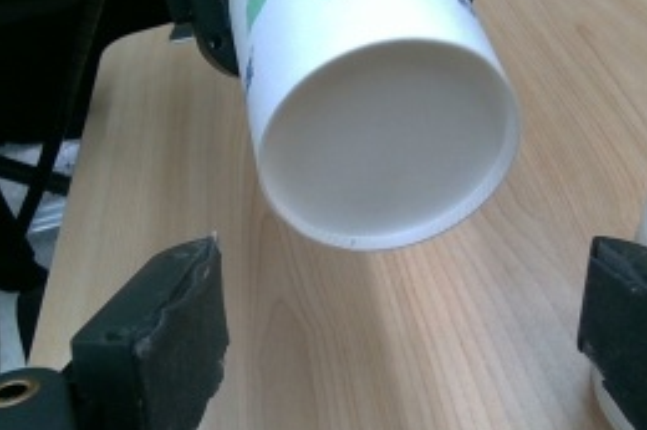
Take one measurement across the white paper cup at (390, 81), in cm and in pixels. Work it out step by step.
Real size ≈ 4.7 cm
Edges: (249, 108), (499, 62)
Size in the image = √((499 − 249)² + (108 − 62)²) = 254 px
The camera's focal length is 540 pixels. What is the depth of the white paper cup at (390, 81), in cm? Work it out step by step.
Depth = focal length × real size / size in the image = 540 × 4.7 / 254 = 10.0 cm
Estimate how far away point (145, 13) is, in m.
0.48
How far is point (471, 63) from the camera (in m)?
0.10
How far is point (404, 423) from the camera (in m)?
0.21
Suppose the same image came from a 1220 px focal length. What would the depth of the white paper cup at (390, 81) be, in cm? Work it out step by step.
Depth = focal length × real size / size in the image = 1220 × 4.7 / 254 = 22.6 cm
